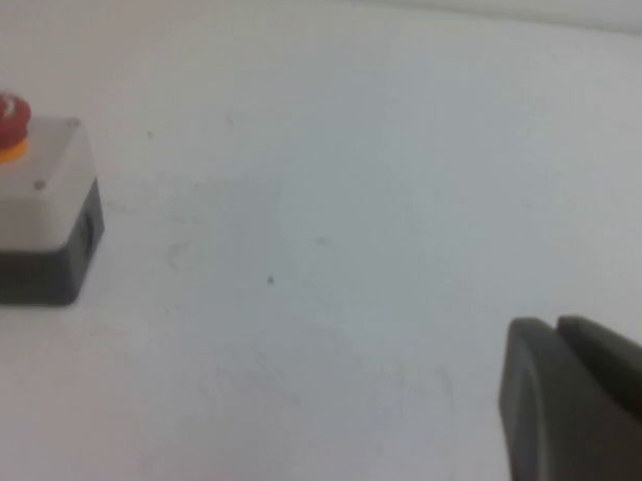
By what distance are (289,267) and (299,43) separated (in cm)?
35.8

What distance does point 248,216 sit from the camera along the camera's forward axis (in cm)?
40.2

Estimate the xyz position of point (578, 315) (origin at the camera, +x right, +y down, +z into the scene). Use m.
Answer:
(0.135, 0.040, 0.337)

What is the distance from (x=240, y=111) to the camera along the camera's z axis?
1.705ft

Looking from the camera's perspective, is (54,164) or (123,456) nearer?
(123,456)

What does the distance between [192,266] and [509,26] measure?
1.757 feet

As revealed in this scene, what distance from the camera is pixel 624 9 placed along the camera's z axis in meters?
0.741

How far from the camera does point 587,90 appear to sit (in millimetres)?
597

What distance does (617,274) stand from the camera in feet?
1.241

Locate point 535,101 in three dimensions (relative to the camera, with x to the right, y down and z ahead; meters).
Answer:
(0.190, -0.124, 0.570)

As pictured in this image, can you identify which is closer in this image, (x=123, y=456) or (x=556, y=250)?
(x=123, y=456)

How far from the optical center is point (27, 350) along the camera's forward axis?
30.3 cm

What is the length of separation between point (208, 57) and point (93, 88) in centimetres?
11.9

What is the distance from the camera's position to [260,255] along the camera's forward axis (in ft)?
1.218

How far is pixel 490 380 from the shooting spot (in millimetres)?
306

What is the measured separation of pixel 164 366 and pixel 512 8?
0.639m

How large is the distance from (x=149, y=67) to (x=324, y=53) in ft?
0.563

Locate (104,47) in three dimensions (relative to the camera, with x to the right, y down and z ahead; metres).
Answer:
(-0.204, -0.182, 0.598)

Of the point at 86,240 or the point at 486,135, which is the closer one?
the point at 86,240

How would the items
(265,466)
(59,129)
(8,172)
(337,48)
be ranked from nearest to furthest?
(265,466) → (8,172) → (59,129) → (337,48)

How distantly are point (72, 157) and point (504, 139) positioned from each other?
1.092 feet

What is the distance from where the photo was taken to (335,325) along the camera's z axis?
32.9cm

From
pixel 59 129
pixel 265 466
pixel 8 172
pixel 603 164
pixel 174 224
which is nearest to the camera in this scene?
pixel 265 466
